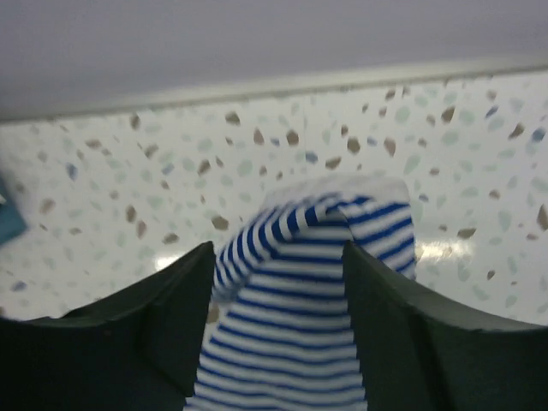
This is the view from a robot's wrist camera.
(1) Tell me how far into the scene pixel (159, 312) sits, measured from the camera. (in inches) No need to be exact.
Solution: 3 inches
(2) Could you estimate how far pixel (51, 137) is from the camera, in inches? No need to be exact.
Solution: 17 inches
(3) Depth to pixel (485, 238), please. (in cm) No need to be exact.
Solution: 35 centimetres
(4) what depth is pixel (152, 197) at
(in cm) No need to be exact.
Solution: 40 centimetres
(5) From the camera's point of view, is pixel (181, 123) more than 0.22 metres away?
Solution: yes
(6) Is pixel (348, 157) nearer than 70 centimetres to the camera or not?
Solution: yes
